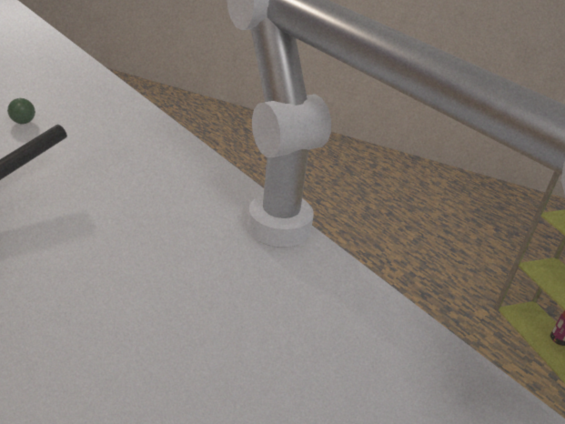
Input: I want to know how far the ball at (21, 111) is from the camera. [centimeters] A rough figure will do.
Output: Maybe 84 cm.
Input: How far back from the spot at pixel (290, 208) is the spot at pixel (386, 95) along the optical axis? [centimeters] A rough figure will do.
Output: 216 cm behind.
Input: What's the range from the camera to the spot at pixel (35, 287)? [centimeters] A rough figure will do.
Output: Maybe 55 cm.
Input: Please estimate how far the spot at pixel (35, 287) lies from the spot at pixel (293, 166). [centimeters] A rough figure will do.
Output: My estimate is 31 cm.
